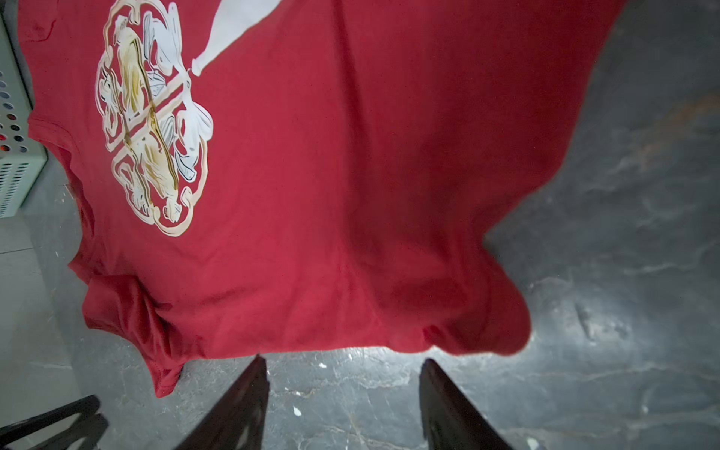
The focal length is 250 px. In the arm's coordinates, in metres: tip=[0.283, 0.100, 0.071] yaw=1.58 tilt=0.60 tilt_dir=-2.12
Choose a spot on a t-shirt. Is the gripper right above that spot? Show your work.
T-shirt: pixel (296, 150)
Spot straight below the gripper: (386, 312)
Error right in the image ≈ -0.062 m
Error up in the image ≈ 0.082 m
Image right, in the arm's axes = (cos(yaw), sin(yaw)) = (cos(1.58), sin(1.58)) = (-0.009, 1.000)
Image up, in the arm's axes = (-sin(yaw), cos(yaw)) = (-1.000, -0.009)
Move = error right * image right + error up * image up = -0.062 * (-0.009, 1.000) + 0.082 * (-1.000, -0.009) = (-0.081, -0.063) m
Target = tip + move = (0.283, 0.100) + (-0.081, -0.063) = (0.202, 0.037) m
Distance to move = sqrt((-0.081)^2 + (-0.063)^2) = 0.103 m
Lined up (within 0.02 m)? 0.103 >= 0.02, so no
